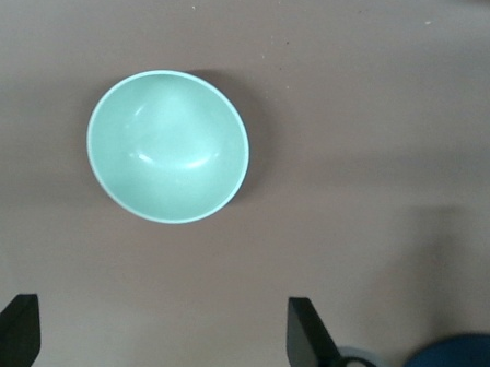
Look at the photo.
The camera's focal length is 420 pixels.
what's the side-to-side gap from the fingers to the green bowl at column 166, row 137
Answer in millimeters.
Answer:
My estimate is 14 mm to the left.
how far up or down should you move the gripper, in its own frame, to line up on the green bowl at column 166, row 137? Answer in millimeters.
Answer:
You'd move 46 mm up.
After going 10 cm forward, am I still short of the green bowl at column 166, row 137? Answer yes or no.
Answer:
yes
